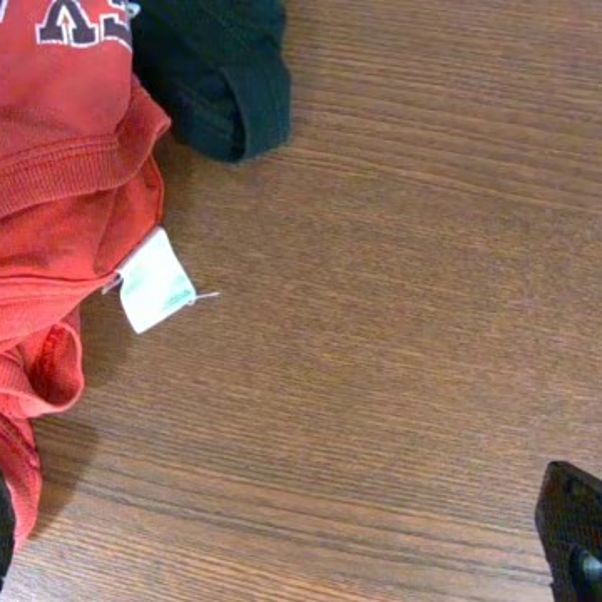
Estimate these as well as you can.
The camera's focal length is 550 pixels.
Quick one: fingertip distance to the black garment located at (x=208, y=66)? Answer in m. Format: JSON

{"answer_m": 0.195}

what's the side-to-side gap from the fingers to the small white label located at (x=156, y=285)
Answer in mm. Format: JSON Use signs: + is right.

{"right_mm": -54}

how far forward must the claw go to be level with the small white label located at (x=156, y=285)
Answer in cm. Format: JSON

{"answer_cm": 15.1}

